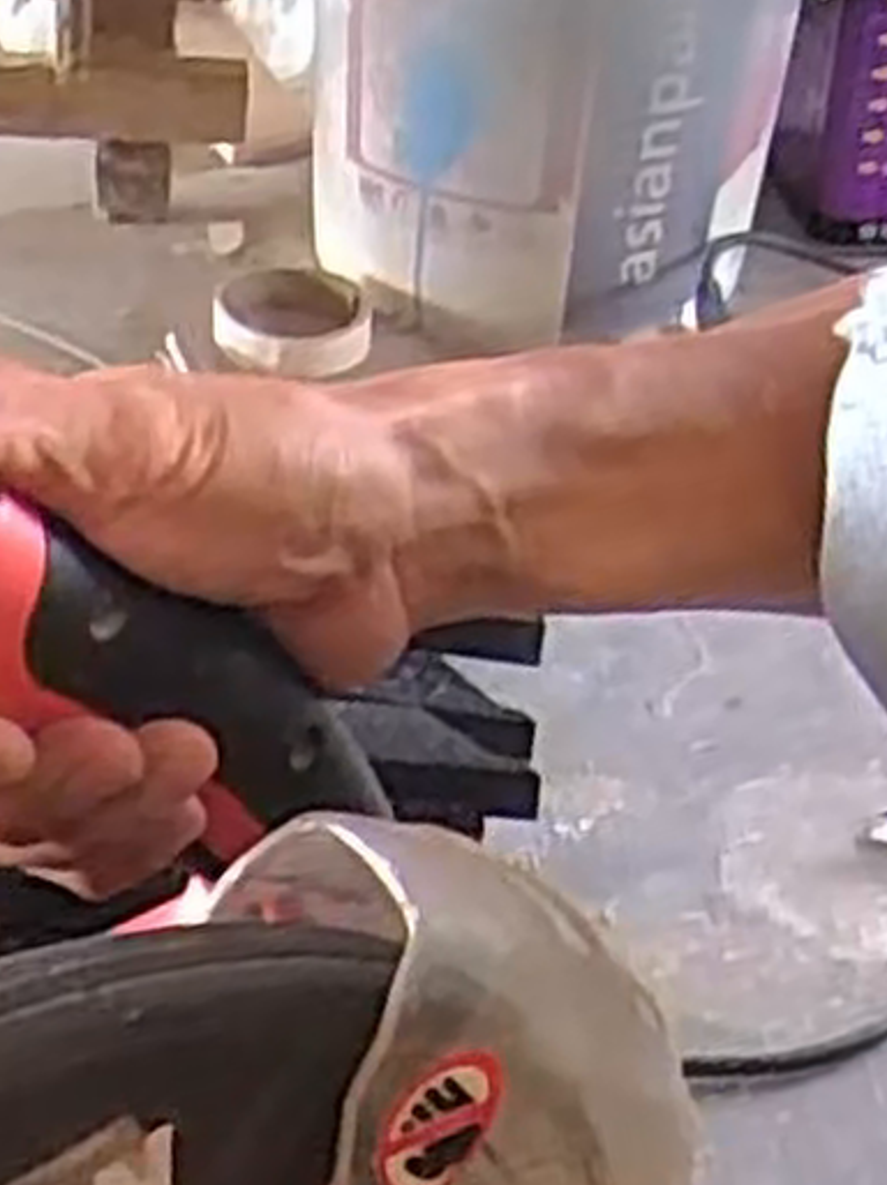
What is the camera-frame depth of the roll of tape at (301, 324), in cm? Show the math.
Edge pixels: (211, 322), (372, 322)
True size across the line of sight ≈ 9.3 cm
Apparent size = 372 - 211 = 161 px
Focal length ≈ 1860 px
Distance from the camera = focal length × true size / apparent size = 1860 × 9.3 / 161 = 107.4 cm
